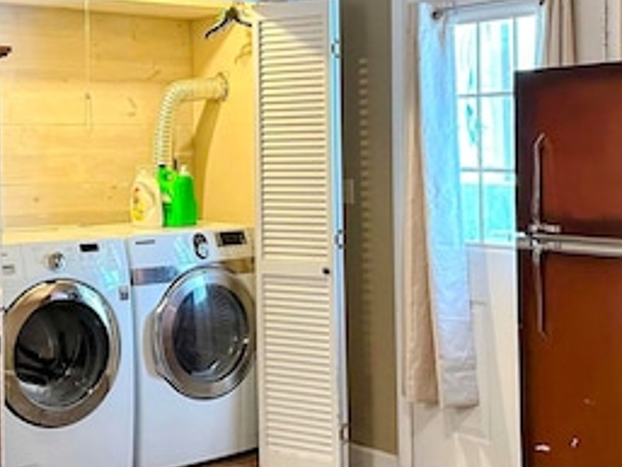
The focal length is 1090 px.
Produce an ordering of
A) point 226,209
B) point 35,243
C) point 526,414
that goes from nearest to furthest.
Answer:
point 526,414 < point 35,243 < point 226,209

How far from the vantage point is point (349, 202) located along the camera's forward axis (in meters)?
4.70

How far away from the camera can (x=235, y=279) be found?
186 inches

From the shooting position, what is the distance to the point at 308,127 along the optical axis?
172 inches

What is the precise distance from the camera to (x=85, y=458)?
425cm

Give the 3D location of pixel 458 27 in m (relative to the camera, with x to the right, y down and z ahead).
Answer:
(0.56, -0.79, 4.19)

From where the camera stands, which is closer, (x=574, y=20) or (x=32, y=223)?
(x=574, y=20)

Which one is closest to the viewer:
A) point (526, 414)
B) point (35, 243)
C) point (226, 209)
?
point (526, 414)

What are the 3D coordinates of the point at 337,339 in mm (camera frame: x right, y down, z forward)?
(100, 422, 4449)

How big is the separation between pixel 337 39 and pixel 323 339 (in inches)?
47.9

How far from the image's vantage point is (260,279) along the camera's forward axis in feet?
15.1

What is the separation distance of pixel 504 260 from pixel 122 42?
210 centimetres

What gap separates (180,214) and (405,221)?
1063mm

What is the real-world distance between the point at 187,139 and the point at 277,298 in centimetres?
115

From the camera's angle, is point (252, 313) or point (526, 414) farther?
point (252, 313)

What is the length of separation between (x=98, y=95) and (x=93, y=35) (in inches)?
11.1

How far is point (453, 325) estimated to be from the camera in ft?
13.9

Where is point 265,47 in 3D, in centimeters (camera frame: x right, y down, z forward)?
(-19, -78, 447)

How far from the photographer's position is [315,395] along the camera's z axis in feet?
14.7

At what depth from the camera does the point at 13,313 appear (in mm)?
4005

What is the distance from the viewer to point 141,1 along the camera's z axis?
15.2 feet

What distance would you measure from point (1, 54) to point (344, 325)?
6.54ft

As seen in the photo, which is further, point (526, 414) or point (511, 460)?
point (511, 460)
